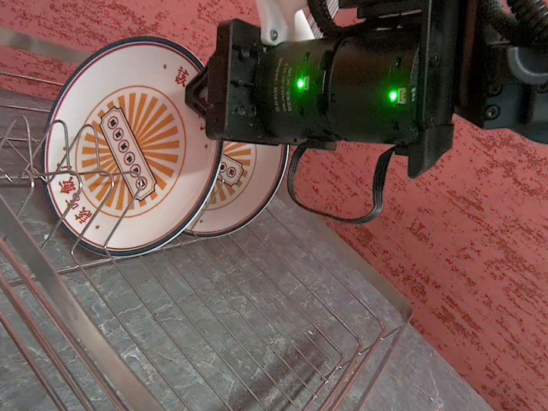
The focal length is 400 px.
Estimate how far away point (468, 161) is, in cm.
68.9
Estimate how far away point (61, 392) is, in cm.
26.4
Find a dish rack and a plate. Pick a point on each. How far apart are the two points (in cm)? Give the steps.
Dish rack: pixel (204, 354), depth ~ 36.0 cm
Plate: pixel (132, 155), depth ~ 35.5 cm
Offset in the image plane ~ 17.6 cm
Depth offset = 36.0 - 35.5 = 0.5 cm
Distance = sqrt(offset in the image plane**2 + depth offset**2) = sqrt(17.6**2 + 0.5**2) = 17.6 cm
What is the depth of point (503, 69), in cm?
17.8
